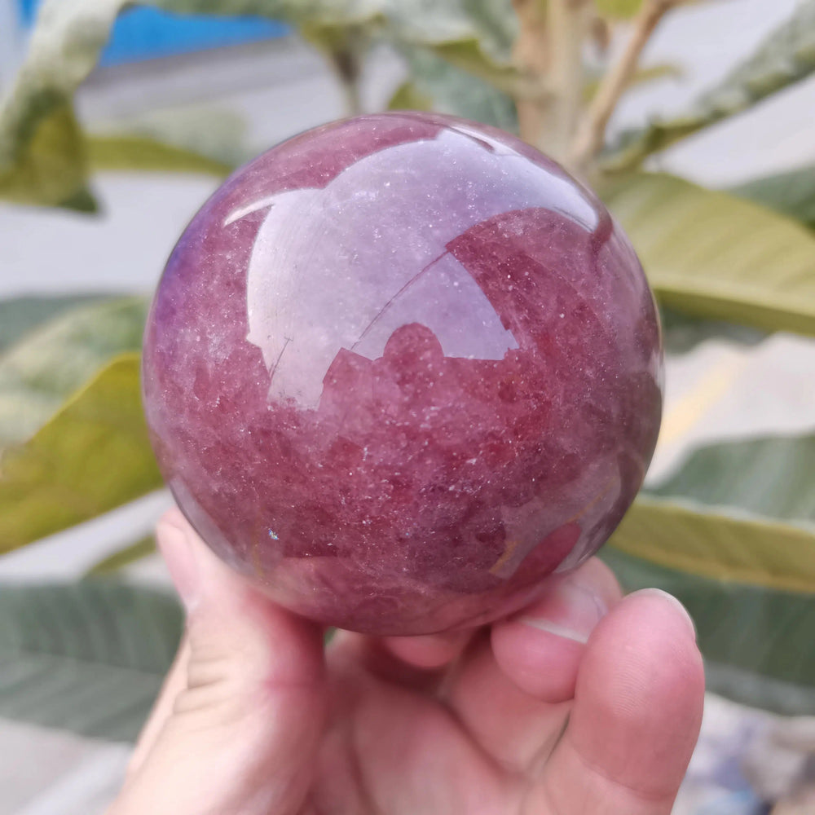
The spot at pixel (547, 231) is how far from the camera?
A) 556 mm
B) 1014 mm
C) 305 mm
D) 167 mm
D)
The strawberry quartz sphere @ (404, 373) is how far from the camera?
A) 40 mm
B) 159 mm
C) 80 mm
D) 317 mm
B)
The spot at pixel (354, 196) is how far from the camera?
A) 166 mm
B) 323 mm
A)
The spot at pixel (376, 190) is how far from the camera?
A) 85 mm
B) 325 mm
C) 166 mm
C)
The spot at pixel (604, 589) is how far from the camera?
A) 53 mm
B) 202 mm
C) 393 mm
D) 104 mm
B)
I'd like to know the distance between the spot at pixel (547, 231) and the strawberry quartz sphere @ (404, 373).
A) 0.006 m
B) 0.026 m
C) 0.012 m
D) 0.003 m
B)
